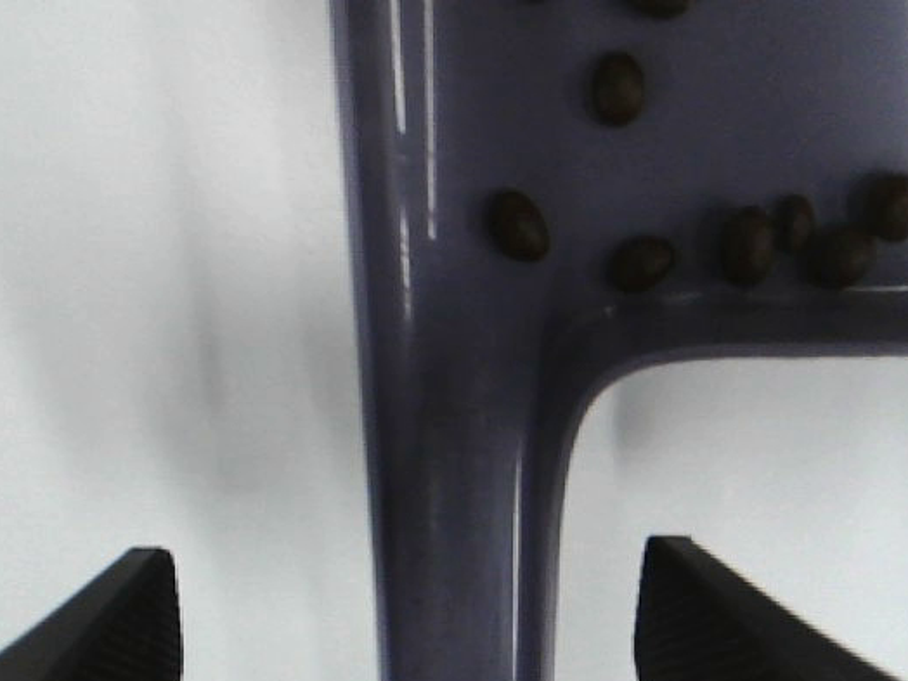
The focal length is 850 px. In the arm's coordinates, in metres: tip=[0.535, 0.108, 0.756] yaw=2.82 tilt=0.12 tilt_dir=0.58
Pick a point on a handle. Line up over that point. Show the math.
Handle: pixel (449, 574)
Going straight down, the gripper lands at: (411, 497)
Offset right in the image: about 0.007 m
Offset up in the image: about -0.015 m
Image right, in the arm's axes = (cos(yaw), sin(yaw)) = (cos(2.82), sin(2.82)) = (-0.949, 0.316)
Image up, in the arm's axes = (-sin(yaw), cos(yaw)) = (-0.316, -0.949)
Move = offset right * image right + offset up * image up = 0.007 * (-0.949, 0.316) + (-0.015) * (-0.316, -0.949) = (-0.002, 0.016) m
New position = tip + move = (0.535, 0.108) + (-0.002, 0.016) = (0.533, 0.124) m
Length of the move = sqrt((-0.002)^2 + 0.016^2) = 0.016 m
Lined up to begin with (within 0.02 m)? 0.016 < 0.02, so yes
